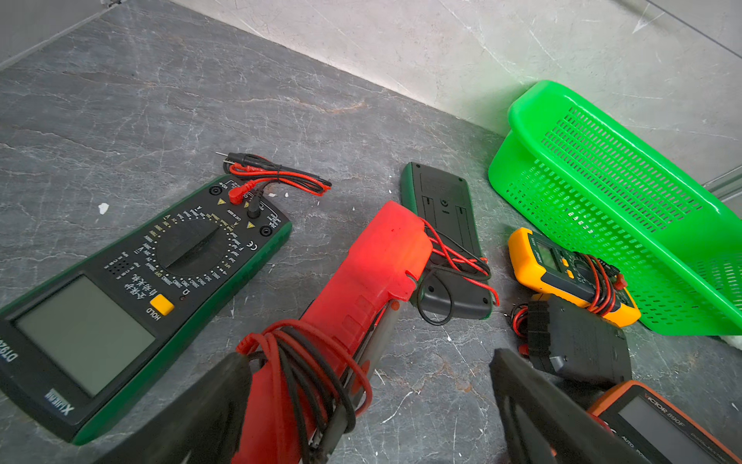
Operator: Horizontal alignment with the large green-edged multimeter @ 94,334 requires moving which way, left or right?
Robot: Left for the large green-edged multimeter @ 94,334.
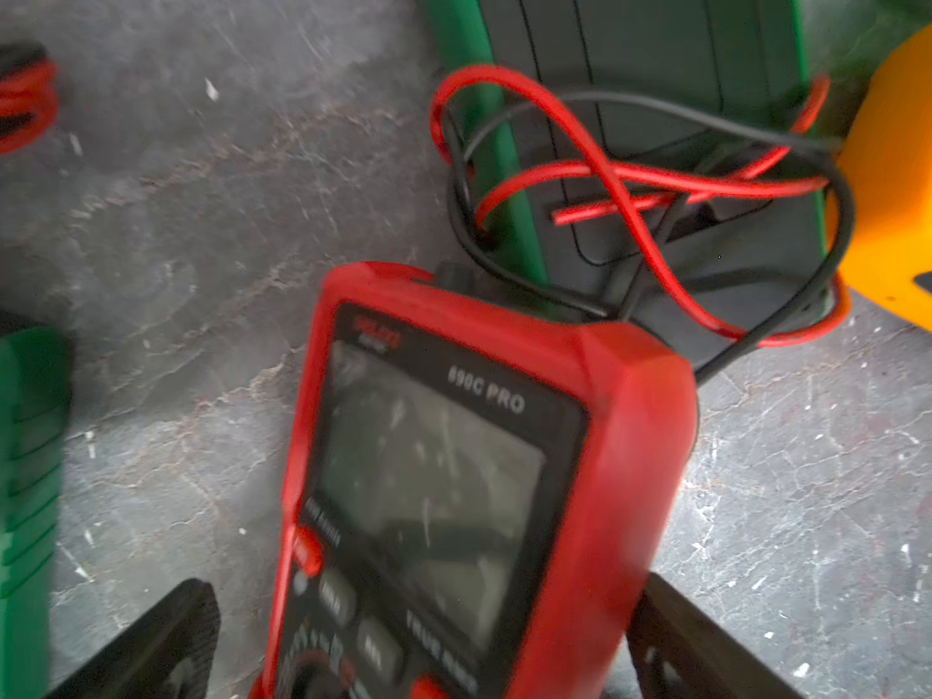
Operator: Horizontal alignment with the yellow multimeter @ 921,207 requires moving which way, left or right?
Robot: Right for the yellow multimeter @ 921,207.
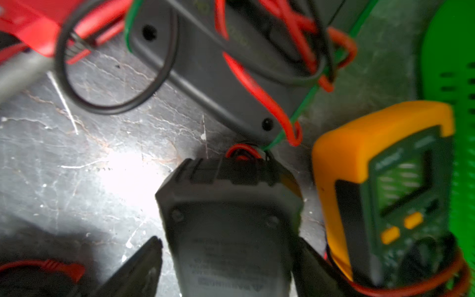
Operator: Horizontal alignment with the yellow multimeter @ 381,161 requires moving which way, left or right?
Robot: Right for the yellow multimeter @ 381,161.
